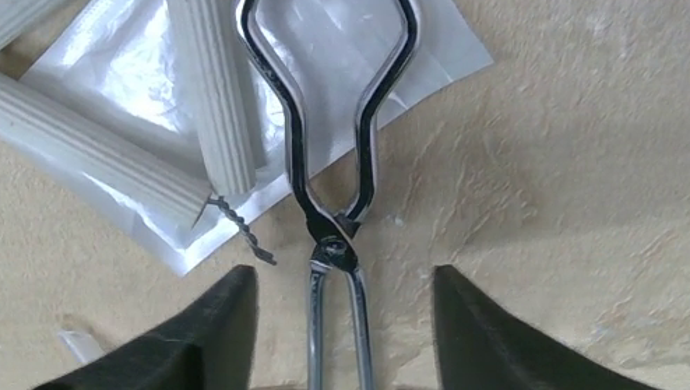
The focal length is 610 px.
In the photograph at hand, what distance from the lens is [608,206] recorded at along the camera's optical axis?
147mm

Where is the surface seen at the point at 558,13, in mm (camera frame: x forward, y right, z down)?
(122, 43, -36)

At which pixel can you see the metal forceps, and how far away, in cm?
(334,245), 14.6 cm

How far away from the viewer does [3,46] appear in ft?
0.419

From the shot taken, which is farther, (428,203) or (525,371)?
(428,203)

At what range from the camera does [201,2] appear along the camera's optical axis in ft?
0.388

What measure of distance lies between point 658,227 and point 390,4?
8.9 centimetres

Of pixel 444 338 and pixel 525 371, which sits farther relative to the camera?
pixel 444 338

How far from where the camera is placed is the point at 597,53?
126 mm

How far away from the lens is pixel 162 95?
13.2cm

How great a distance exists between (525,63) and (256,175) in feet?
0.211

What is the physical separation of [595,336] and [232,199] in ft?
0.363

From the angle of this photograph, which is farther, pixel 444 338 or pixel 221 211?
pixel 221 211

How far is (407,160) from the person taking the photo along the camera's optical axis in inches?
5.61

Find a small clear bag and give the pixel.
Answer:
[432, 38]

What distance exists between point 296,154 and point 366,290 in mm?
51

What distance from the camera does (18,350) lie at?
18.8 centimetres

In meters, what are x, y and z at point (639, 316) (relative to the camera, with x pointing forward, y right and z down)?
(0.168, 0.083, 0.034)

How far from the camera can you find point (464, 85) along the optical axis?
131mm
